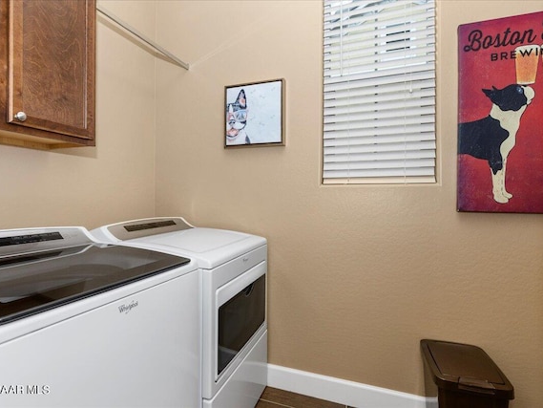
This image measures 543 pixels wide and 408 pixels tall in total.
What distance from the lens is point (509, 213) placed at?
1568 mm

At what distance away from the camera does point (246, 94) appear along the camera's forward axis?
1.97m

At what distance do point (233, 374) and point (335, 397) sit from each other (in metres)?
0.73

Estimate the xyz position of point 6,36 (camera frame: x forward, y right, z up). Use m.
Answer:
(1.05, -0.92, 0.58)

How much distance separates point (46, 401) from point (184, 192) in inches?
62.5

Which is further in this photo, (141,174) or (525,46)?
(141,174)

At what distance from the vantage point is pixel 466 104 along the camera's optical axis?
1.61m

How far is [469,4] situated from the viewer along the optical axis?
5.29 feet

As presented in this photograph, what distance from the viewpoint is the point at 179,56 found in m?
2.17

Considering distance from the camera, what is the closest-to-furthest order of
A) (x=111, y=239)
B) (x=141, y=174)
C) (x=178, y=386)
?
(x=178, y=386) < (x=111, y=239) < (x=141, y=174)

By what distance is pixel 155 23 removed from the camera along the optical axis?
2231 mm

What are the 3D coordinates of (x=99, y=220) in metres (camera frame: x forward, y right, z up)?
(1.80, -1.01, -0.09)

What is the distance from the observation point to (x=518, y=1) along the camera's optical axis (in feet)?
5.05

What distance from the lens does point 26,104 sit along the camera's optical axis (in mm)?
1113

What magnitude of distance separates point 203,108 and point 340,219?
1.16 meters

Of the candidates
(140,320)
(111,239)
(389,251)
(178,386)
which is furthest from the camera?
(389,251)

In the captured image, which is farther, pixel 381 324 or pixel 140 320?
pixel 381 324

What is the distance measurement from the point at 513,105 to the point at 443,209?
575 millimetres

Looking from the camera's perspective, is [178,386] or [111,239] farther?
[111,239]

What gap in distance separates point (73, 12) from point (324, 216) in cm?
154

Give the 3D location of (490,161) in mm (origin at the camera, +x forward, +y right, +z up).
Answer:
(1569, 1060, 209)

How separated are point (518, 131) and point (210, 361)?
1740 millimetres

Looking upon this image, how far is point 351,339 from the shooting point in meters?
1.82
